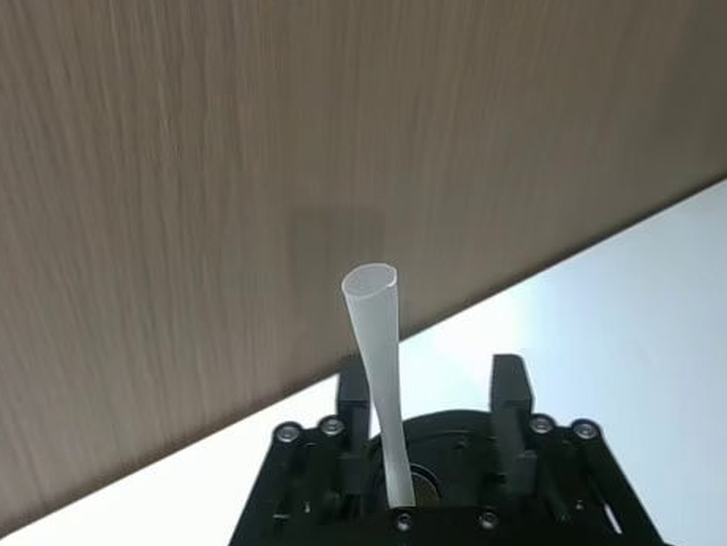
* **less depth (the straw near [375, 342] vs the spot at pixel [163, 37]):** straw near [375, 342]
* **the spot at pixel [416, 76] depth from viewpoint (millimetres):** 293
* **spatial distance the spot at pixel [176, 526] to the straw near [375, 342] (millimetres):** 218
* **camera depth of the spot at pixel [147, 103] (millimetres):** 224
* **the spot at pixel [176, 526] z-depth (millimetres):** 297
